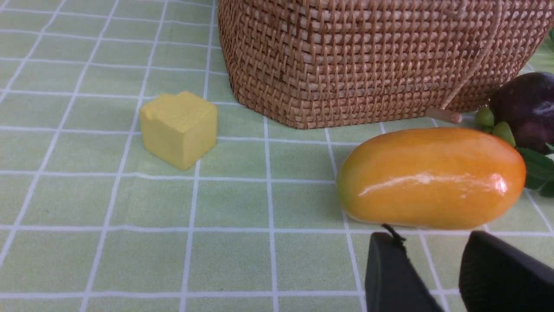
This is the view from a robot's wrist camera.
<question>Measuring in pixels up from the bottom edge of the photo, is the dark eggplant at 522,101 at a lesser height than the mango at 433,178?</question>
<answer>no</answer>
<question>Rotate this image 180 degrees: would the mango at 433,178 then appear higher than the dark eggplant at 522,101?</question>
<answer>yes</answer>
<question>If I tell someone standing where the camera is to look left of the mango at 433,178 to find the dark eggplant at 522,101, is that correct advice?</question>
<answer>no</answer>
